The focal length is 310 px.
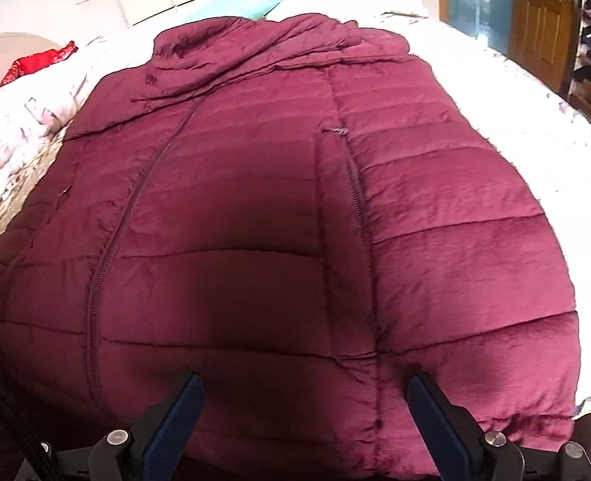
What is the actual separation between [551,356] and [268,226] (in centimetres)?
15.0

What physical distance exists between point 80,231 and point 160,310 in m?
0.120

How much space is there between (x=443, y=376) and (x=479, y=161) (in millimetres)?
117

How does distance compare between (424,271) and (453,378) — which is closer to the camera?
(453,378)

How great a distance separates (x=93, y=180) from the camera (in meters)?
0.246

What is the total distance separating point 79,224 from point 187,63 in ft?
0.689

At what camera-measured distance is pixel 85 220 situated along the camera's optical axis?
199mm

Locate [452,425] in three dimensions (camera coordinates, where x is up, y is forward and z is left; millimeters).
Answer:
(-52, 68, -46)

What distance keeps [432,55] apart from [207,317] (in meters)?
0.492

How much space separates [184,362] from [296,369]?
0.052 meters

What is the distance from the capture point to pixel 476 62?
1.203 ft

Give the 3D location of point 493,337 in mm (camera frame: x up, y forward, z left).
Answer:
(-37, 101, -82)

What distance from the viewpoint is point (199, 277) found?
0.141 meters

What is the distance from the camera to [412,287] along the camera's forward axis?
0.398 feet

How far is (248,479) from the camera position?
118mm

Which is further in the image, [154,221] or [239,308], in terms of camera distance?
[154,221]

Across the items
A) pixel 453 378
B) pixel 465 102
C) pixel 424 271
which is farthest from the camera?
pixel 465 102

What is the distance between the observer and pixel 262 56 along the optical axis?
300 millimetres

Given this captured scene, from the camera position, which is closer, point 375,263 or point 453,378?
point 453,378

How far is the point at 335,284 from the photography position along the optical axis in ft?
0.437

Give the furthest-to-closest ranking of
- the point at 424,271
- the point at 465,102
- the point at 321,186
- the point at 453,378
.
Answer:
the point at 465,102
the point at 321,186
the point at 424,271
the point at 453,378

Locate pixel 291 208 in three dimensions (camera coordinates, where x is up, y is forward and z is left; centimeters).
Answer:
(1.7, 15.8, 0.2)

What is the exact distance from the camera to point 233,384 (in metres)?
0.119
